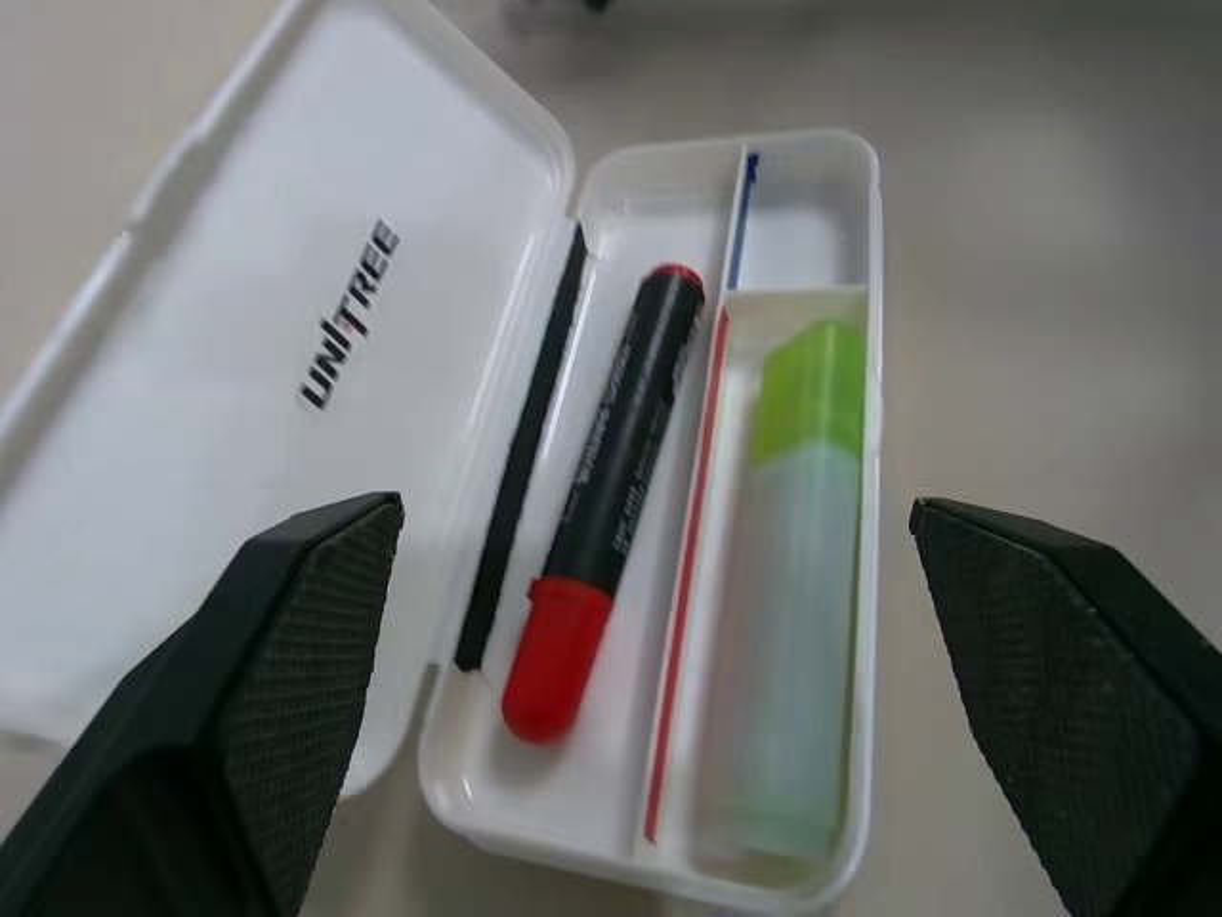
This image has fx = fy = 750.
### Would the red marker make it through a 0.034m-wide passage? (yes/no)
Yes

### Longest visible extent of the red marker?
close to 0.111m

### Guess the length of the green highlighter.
It's 0.102m long.

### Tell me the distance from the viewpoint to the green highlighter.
0.119m.

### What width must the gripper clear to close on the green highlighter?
Maybe 0.024m.

